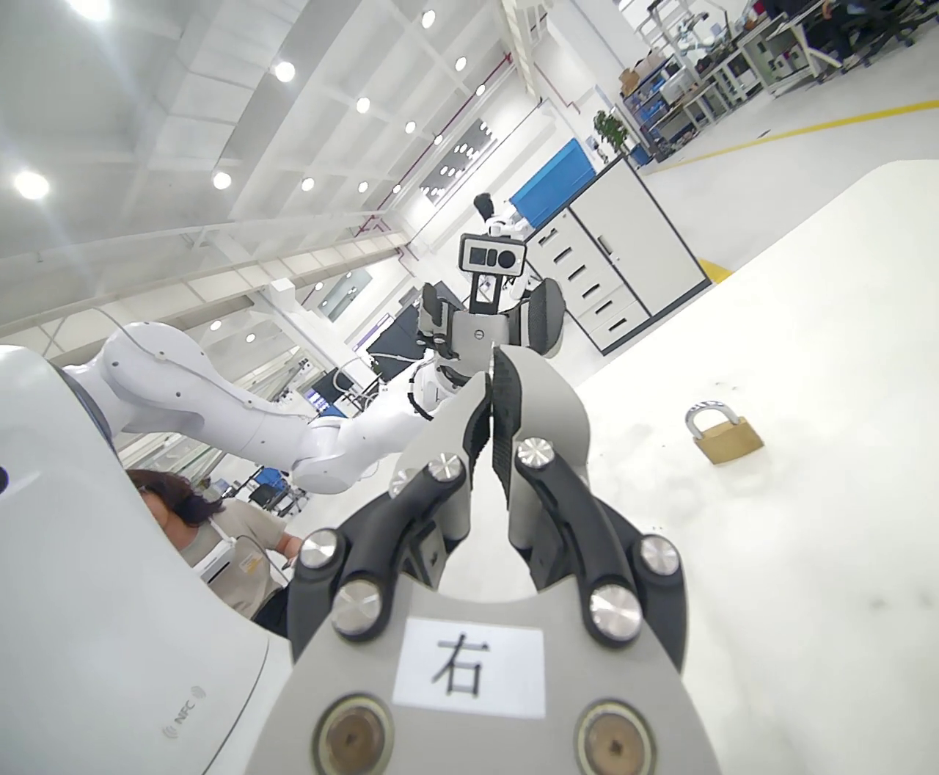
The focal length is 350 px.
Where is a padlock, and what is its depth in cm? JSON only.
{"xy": [723, 431], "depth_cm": 28.1}
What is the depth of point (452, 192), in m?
5.589
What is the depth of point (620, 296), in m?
1.693
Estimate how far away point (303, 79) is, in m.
3.377
